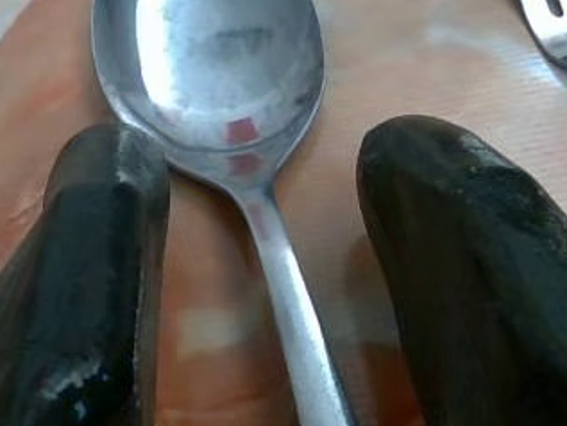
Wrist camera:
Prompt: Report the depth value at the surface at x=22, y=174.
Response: About 12.8 cm.

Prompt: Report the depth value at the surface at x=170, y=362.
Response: About 10.6 cm.

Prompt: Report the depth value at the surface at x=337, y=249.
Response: About 11.5 cm.

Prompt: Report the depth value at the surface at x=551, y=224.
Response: About 7.8 cm.

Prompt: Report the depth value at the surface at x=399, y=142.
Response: About 10.6 cm.

